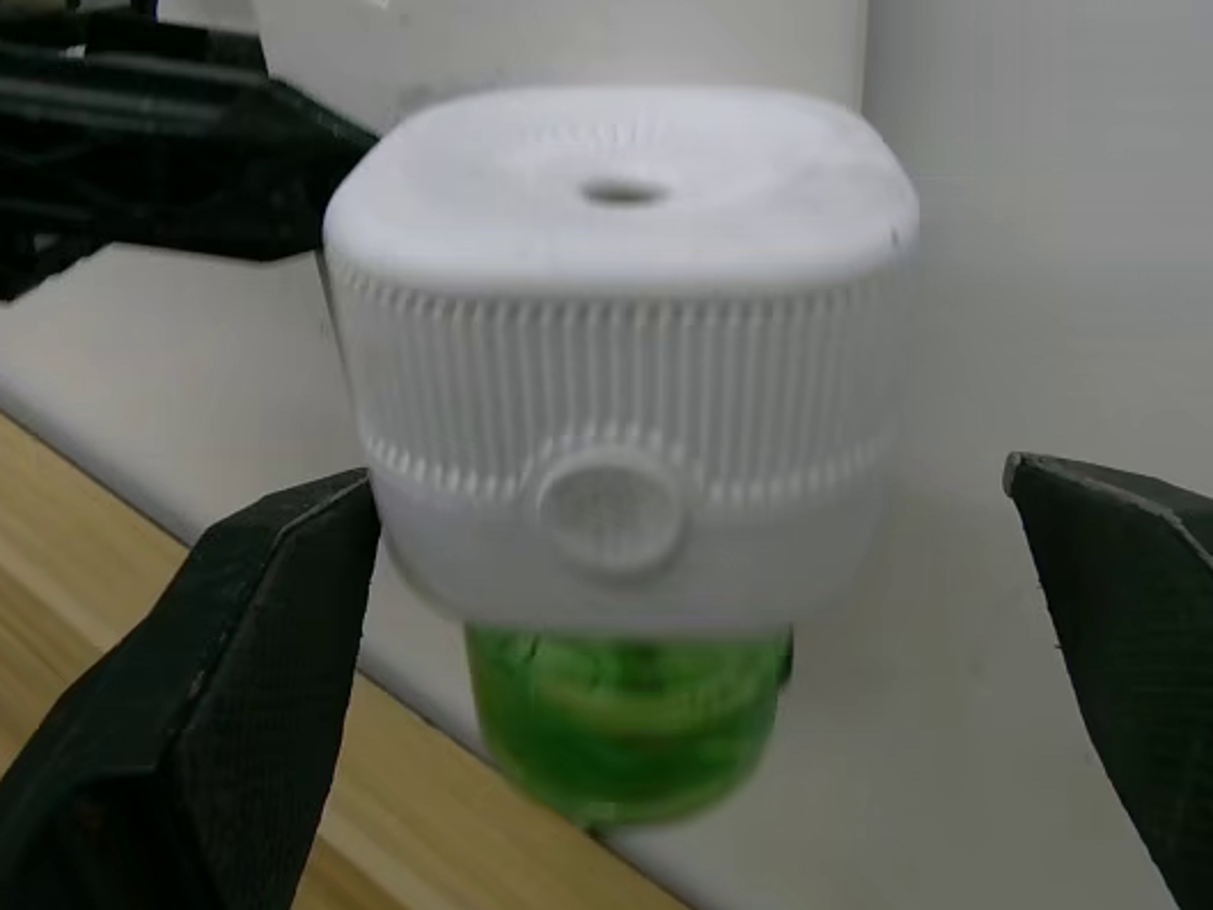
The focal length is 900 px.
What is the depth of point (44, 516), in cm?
39.6
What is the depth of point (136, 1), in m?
0.17
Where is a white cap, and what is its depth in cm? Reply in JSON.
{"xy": [622, 301], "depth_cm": 7.2}
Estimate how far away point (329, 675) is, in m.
0.08
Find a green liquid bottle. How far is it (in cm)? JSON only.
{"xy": [617, 732], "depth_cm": 11.1}
